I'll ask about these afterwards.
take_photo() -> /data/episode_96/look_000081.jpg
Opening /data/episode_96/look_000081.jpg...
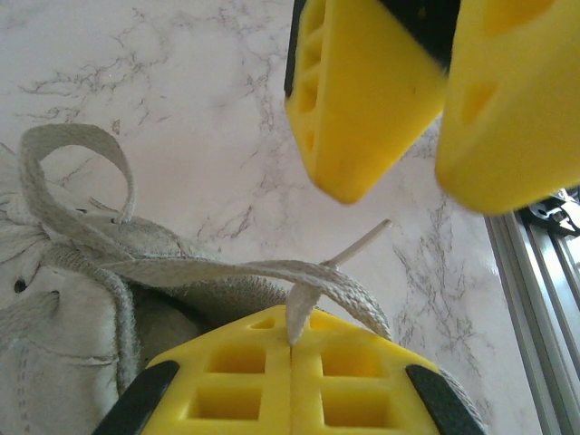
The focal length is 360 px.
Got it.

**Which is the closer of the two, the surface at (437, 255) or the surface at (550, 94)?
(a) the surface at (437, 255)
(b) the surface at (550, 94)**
(b)

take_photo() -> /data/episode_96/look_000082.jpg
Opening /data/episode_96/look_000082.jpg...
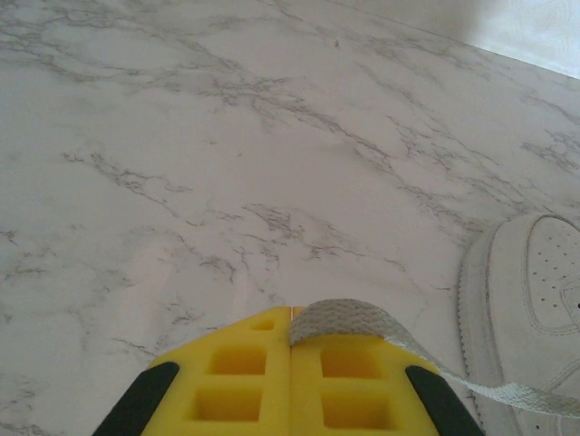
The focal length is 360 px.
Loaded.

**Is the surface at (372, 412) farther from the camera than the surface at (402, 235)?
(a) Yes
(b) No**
(b)

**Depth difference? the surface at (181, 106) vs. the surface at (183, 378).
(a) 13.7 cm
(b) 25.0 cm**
(b)

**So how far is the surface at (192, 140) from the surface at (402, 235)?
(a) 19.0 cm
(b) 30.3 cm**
(a)

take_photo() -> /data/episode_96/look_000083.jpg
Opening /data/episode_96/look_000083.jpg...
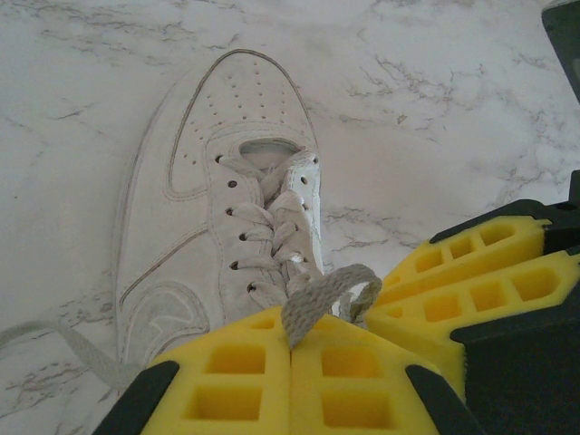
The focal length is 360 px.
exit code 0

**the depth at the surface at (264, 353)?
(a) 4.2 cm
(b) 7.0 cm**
(b)

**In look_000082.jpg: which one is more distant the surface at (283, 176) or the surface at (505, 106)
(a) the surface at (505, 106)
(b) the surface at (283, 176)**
(a)

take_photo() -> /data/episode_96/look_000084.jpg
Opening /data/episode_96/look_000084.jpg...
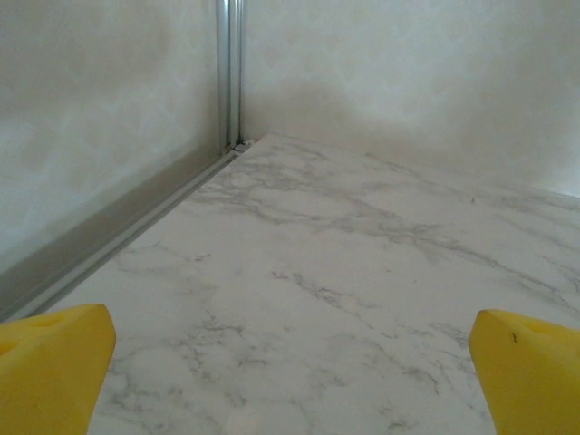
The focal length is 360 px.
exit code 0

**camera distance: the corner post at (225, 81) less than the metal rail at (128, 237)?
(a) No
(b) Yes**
(a)

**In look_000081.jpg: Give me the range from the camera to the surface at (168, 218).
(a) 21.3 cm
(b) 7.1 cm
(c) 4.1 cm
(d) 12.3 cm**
(a)

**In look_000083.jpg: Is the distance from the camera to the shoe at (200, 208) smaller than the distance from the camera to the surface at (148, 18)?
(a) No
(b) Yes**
(b)

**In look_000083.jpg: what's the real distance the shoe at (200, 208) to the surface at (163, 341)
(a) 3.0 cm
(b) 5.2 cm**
(b)

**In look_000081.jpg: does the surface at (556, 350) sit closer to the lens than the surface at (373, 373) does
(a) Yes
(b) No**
(b)

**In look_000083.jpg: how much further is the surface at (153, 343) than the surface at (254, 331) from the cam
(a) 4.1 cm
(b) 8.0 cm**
(a)

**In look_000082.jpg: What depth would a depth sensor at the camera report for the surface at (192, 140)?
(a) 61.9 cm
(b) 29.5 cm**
(b)

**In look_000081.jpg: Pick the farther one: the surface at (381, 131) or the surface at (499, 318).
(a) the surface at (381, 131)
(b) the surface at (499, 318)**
(b)

